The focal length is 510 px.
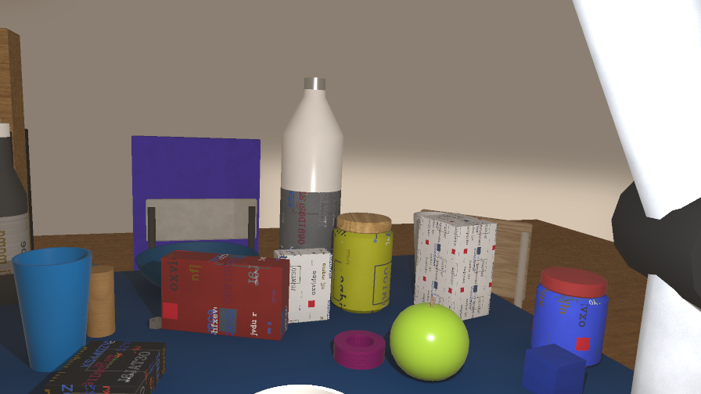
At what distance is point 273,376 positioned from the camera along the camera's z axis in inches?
19.93

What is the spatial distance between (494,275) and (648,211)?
5.246 ft

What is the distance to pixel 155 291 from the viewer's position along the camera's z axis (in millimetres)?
725

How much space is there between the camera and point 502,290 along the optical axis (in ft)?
6.19

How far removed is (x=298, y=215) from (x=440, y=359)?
0.987 ft

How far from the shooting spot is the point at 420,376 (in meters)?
0.49

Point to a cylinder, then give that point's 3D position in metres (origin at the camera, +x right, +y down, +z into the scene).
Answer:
(101,302), at (-0.279, 0.119, 0.567)

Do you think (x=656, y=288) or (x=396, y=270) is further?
(x=396, y=270)

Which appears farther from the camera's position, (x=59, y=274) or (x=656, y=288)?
(x=59, y=274)

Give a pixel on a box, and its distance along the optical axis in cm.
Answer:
(112, 369), 44.5 cm

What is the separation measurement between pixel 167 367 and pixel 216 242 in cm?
33.6

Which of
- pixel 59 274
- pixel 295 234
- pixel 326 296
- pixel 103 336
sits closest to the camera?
pixel 59 274

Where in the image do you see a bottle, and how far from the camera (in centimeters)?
(310, 173), 69.1 centimeters

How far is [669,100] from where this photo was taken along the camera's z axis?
0.31 m

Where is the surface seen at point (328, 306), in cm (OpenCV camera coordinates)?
(-2.9, 14.0, 64.9)

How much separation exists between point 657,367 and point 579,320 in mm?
184

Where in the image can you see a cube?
(553, 370)

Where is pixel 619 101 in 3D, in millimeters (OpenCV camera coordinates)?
(177, -63, 334)

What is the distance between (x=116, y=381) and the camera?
0.42 m

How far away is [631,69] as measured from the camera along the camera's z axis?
31.8 cm

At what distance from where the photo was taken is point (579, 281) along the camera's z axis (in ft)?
1.80
